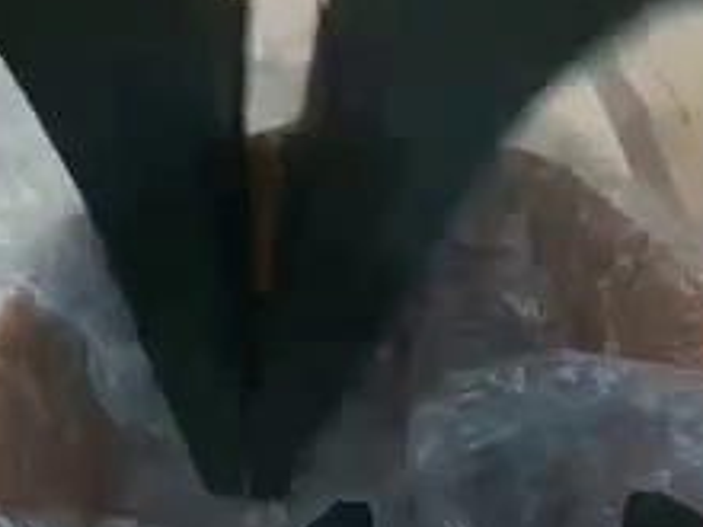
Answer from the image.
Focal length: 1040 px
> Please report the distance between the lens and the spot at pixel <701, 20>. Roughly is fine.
27 centimetres
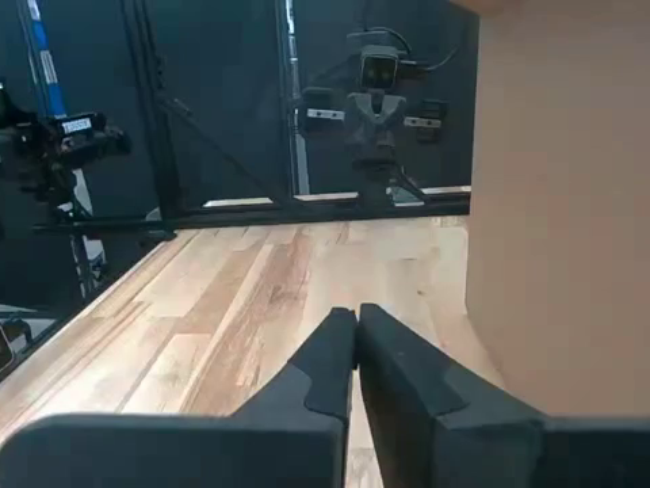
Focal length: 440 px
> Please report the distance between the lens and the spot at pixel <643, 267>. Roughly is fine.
18 centimetres
